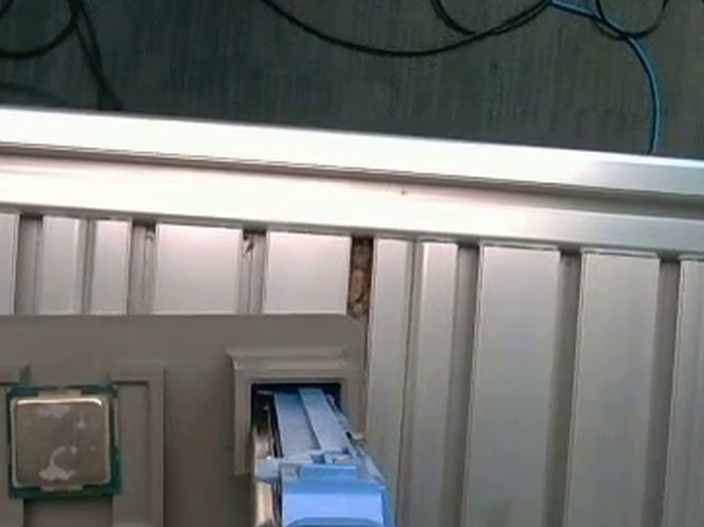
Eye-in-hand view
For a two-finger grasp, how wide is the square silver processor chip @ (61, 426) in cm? approximately 3.4 centimeters
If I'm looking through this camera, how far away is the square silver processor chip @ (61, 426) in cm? approximately 25.7 centimeters
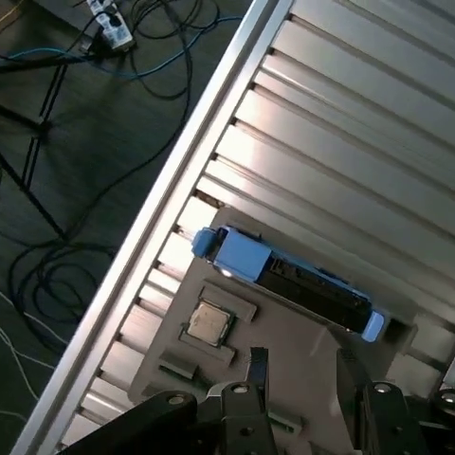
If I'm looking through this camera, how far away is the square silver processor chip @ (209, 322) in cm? approximately 34.7 centimeters
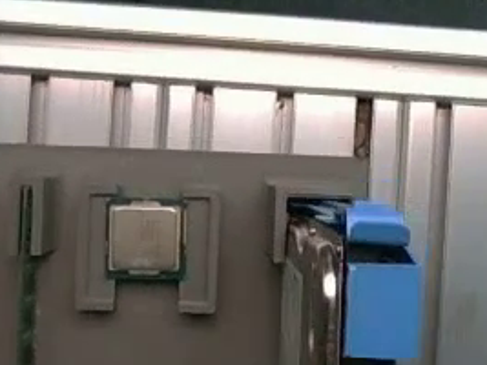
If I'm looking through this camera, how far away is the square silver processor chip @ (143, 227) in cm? approximately 33.3 centimeters
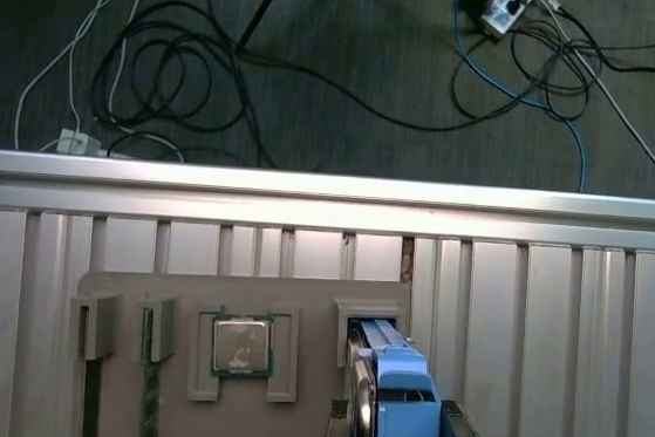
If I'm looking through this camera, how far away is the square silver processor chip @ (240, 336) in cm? approximately 28.1 centimeters
